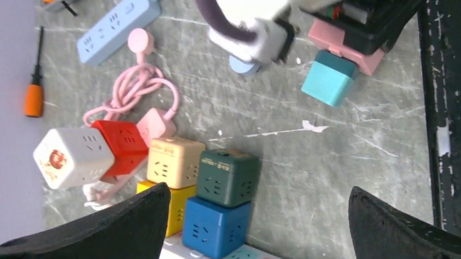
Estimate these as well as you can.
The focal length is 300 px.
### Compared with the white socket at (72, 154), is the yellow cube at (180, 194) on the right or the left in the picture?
Right

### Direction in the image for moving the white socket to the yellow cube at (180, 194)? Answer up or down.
Down

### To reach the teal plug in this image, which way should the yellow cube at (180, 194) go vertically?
Up

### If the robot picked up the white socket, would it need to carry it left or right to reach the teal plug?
Right

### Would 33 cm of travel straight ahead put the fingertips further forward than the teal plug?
Yes

